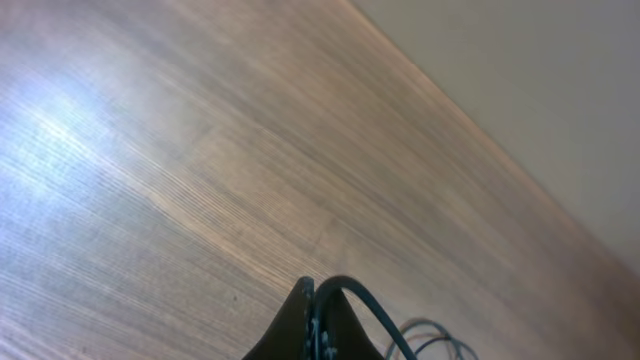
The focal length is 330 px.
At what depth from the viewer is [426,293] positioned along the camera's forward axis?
40.3 centimetres

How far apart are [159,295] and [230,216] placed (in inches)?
3.63

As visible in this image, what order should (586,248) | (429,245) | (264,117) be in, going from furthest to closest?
1. (586,248)
2. (429,245)
3. (264,117)

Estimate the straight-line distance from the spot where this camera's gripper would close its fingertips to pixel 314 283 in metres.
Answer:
0.260

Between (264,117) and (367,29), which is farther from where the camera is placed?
(367,29)

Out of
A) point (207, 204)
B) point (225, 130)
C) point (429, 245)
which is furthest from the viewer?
point (429, 245)

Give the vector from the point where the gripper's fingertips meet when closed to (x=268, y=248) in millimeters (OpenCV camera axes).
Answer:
(-52, 35, 237)

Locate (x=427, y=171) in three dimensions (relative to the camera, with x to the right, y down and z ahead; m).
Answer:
(0.149, -0.013, 0.453)

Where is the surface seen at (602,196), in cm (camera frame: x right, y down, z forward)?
(46.0, 2.5, 52.3)

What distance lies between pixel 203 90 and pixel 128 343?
244mm

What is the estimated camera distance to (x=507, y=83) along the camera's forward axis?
0.450m

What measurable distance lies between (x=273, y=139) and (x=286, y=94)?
61mm

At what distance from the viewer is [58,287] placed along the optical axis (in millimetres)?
253

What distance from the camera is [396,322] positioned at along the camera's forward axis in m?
0.375

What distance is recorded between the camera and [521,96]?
455 mm

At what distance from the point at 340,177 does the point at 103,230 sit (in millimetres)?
243

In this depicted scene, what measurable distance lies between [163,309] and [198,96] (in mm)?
208

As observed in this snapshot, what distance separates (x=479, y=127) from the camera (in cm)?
52.6

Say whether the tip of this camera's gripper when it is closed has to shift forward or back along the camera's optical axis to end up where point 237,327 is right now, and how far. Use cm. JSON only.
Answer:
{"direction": "forward", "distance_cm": 20.6}

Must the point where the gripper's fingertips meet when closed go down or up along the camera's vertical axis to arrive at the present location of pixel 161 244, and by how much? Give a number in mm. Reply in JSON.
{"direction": "down", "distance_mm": 23}

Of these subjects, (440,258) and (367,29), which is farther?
(367,29)

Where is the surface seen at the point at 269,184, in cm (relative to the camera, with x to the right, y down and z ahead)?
(-5.5, 0.4, 34.8)

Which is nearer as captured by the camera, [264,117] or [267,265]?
[267,265]

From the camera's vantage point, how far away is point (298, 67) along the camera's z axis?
40.0 centimetres

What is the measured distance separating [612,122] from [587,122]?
25mm

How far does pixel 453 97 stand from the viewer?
0.509m

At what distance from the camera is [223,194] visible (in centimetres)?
32.5
